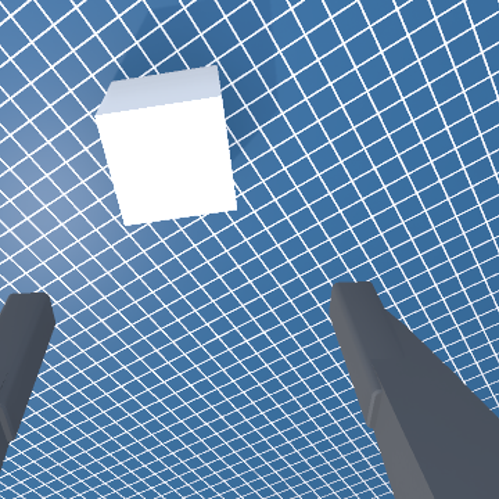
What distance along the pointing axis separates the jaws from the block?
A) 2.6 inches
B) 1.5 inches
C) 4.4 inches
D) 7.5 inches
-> C
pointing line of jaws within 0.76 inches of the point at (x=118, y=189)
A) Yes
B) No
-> B
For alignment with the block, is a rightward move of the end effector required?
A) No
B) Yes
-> A
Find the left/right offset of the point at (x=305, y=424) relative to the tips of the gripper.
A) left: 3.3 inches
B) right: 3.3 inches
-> B
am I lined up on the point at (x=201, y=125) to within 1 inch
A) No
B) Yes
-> B
